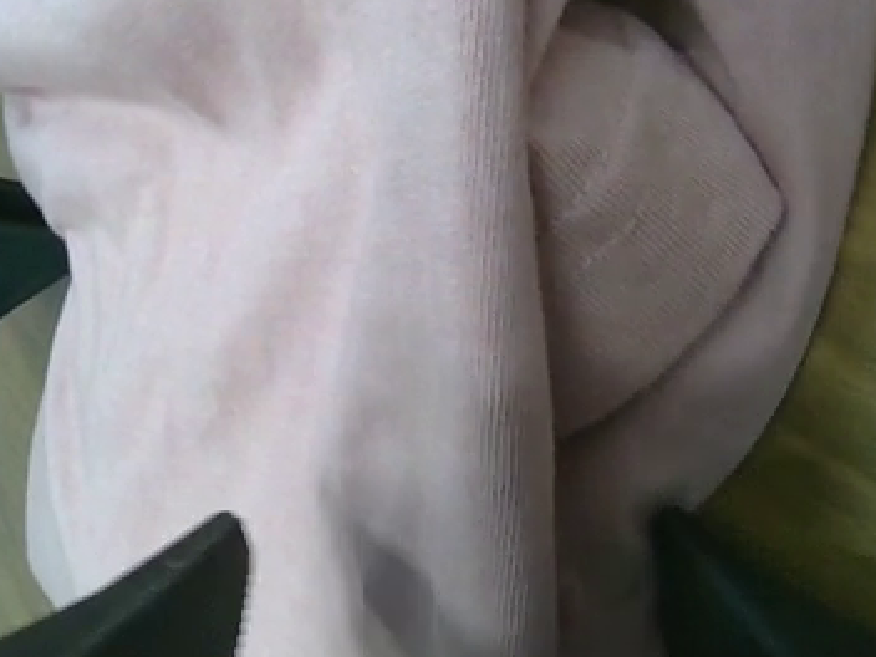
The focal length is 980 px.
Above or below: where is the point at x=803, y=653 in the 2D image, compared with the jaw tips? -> below
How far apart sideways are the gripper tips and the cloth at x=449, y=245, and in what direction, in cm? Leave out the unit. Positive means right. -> 0.2
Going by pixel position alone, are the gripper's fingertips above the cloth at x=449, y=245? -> no
